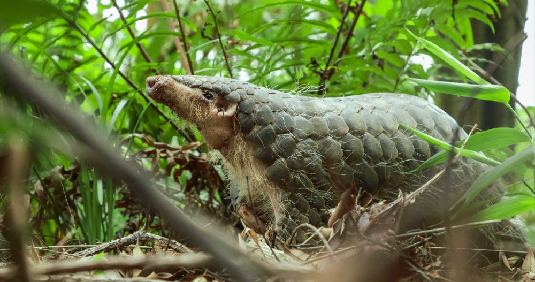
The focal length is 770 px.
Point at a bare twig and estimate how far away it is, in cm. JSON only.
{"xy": [130, 242], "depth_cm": 91.0}
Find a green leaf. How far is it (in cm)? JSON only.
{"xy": [481, 143], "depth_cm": 88.8}
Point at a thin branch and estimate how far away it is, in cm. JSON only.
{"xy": [128, 81], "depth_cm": 125.0}
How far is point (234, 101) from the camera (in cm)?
96.3
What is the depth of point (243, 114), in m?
0.963
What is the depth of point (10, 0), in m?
0.485
